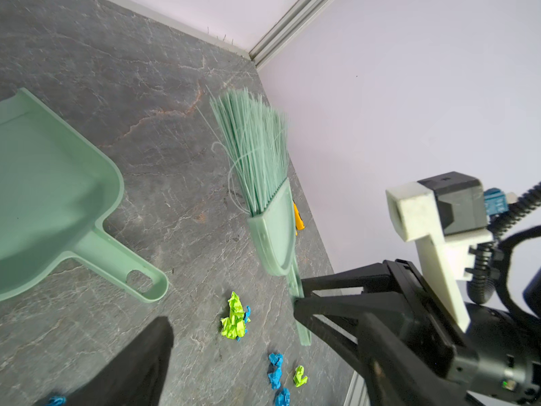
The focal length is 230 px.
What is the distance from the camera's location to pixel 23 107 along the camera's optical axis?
0.648 ft

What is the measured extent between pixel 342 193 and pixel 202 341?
444 millimetres

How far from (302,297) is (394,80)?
478mm

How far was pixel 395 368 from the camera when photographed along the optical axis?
0.07 metres

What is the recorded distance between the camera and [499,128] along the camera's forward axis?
0.42m

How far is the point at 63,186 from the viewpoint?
206mm

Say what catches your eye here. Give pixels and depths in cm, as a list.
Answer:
- mint dustpan (12, 210): 17.6 cm

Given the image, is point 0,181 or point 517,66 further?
point 517,66

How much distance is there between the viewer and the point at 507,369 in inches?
6.07

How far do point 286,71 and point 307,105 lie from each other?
3.82 inches

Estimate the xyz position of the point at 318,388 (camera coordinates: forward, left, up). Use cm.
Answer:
(40.0, -8.1, -29.7)

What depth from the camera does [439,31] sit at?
17.06 inches

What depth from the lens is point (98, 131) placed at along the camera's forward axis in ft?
0.80

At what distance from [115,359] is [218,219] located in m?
0.27

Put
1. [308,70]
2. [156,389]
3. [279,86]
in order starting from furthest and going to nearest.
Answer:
[279,86]
[308,70]
[156,389]

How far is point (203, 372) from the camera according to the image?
0.844 feet

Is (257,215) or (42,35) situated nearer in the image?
(257,215)

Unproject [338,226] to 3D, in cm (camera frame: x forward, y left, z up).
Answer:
(60.8, -17.7, -5.8)
